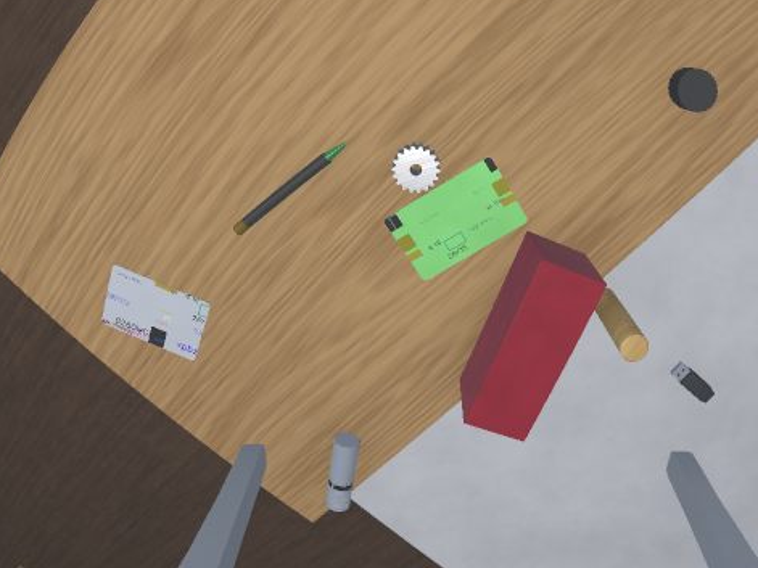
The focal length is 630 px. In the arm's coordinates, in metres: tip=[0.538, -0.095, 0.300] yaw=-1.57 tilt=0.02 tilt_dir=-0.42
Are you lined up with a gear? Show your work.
Gear: pixel (416, 176)
Spot straight below the gripper: (440, 167)
Error right in the image ≈ -0.017 m
Error up in the image ≈ -0.002 m
Image right, in the arm's axes = (cos(yaw), sin(yaw)) = (cos(-1.57), sin(-1.57)) = (0.001, -1.000)
Image up, in the arm's axes = (-sin(yaw), cos(yaw)) = (1.000, 0.001)
Move = error right × image right + error up × image up = -0.017 × (0.001, -1.000) + (-0.002) × (1.000, 0.001) = (-0.002, 0.017) m
Goal = tip + move = (0.538, -0.095) + (-0.002, 0.017) = (0.536, -0.078) m
Distance to move = √((-0.002)² + 0.017²) = 0.017 m
Lined up (within 0.02 m)? 0.017 < 0.02, so yes
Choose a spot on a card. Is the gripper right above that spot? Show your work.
Card: pixel (456, 219)
Spot straight below the gripper: (440, 167)
Error right in the image ≈ 0.012 m
Error up in the image ≈ -0.036 m
Image right, in the arm's axes = (cos(yaw), sin(yaw)) = (cos(-1.57), sin(-1.57)) = (0.001, -1.000)
Image up, in the arm's axes = (-sin(yaw), cos(yaw)) = (1.000, 0.001)
Move = error right × image right + error up × image up = 0.012 × (0.001, -1.000) + (-0.036) × (1.000, 0.001) = (-0.036, -0.012) m
Goal = tip + move = (0.538, -0.095) + (-0.036, -0.012) = (0.502, -0.107) m
Distance to move = √((-0.036)² + (-0.012)²) = 0.038 m
Lined up (within 0.02 m)? 0.038 ≥ 0.02, so no
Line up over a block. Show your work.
Block: pixel (528, 337)
Spot straight below the gripper: (440, 167)
Error right in the image ≈ 0.058 m
Error up in the image ≈ -0.096 m
Image right, in the arm's axes = (cos(yaw), sin(yaw)) = (cos(-1.57), sin(-1.57)) = (0.001, -1.000)
Image up, in the arm's axes = (-sin(yaw), cos(yaw)) = (1.000, 0.001)
Move = error right × image right + error up × image up = 0.058 × (0.001, -1.000) + (-0.096) × (1.000, 0.001) = (-0.096, -0.058) m
Goal = tip + move = (0.538, -0.095) + (-0.096, -0.058) = (0.442, -0.153) m
Distance to move = √((-0.096)² + (-0.058)²) = 0.112 m
Lined up already (within 0.02 m)? 0.112 ≥ 0.02, so no
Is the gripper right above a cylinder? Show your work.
Cylinder: pixel (622, 327)
Spot straight below the gripper: (440, 167)
Error right in the image ≈ 0.118 m
Error up in the image ≈ -0.085 m
Image right, in the arm's axes = (cos(yaw), sin(yaw)) = (cos(-1.57), sin(-1.57)) = (0.001, -1.000)
Image up, in the arm's axes = (-sin(yaw), cos(yaw)) = (1.000, 0.001)
Move = error right × image right + error up × image up = 0.118 × (0.001, -1.000) + (-0.085) × (1.000, 0.001) = (-0.085, -0.118) m
Goal = tip + move = (0.538, -0.095) + (-0.085, -0.118) = (0.453, -0.213) m
Distance to move = √((-0.085)² + (-0.118)²) = 0.145 m
Lined up (within 0.02 m)? 0.145 ≥ 0.02, so no
